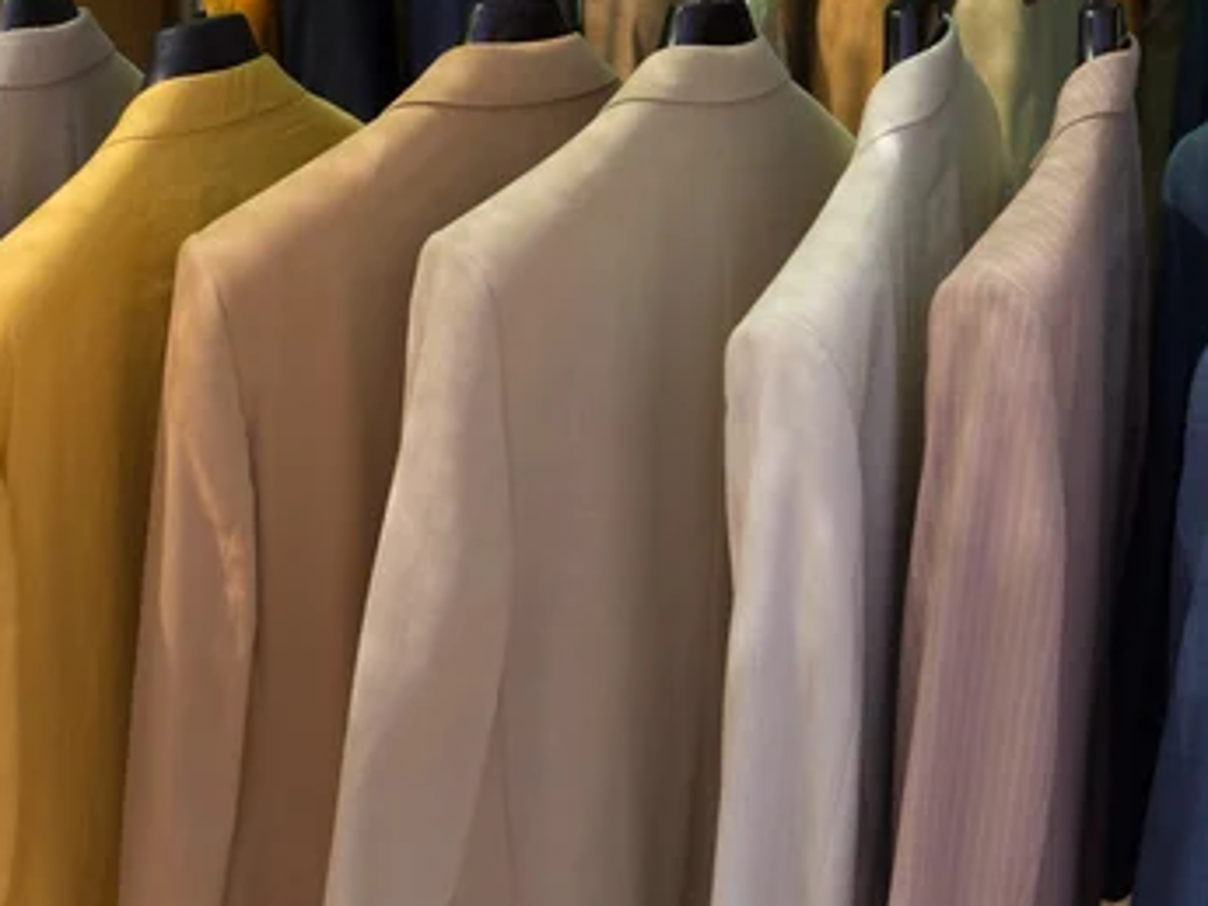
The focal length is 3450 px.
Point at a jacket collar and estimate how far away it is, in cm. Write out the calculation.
Position in the image: (512, 75)
Edge pixels: (400, 96), (611, 68)
Apparent span = sqrt((611 - 400)**2 + (96 - 68)**2) = 213 px
Physical span ~ 16.6 cm
Depth = focal length * physical span / apparent span = 3450 * 16.6 / 213 = 268.9 cm
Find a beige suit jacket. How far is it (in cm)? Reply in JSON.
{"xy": [1024, 33], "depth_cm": 332.3}
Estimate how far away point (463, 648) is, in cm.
247.7
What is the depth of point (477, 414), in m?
2.46
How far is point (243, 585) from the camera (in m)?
2.53
